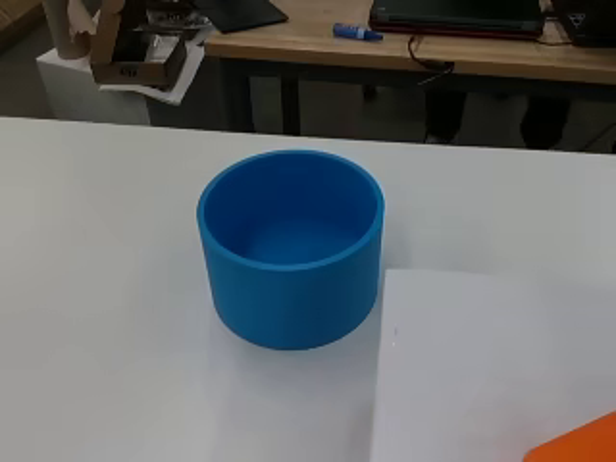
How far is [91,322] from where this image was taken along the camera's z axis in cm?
54.9

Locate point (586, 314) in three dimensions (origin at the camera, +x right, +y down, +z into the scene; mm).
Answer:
(152, 46, 325)

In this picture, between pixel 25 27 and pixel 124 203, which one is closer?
pixel 124 203

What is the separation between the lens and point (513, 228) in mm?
630

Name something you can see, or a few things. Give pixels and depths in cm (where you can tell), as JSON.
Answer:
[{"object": "sheet", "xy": [482, 366], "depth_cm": 30.1}, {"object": "bowl", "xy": [287, 247], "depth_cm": 60.7}, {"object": "cube", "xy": [576, 443]}]

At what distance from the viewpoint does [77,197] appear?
0.69m

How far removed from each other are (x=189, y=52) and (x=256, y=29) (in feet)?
1.49

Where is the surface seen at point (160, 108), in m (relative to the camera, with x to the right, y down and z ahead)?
(-0.416, -0.340, 1.629)

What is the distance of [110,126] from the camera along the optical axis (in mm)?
796

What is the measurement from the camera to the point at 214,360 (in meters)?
0.51

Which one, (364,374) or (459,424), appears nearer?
(459,424)

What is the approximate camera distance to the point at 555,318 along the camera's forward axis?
32.3 cm

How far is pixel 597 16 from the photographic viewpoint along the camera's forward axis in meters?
1.16

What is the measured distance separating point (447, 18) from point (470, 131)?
111.7 centimetres

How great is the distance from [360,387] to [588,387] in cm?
22.8

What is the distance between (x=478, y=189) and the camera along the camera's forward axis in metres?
0.68

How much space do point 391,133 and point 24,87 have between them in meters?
1.69

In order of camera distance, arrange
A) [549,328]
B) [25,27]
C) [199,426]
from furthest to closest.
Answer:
1. [25,27]
2. [199,426]
3. [549,328]
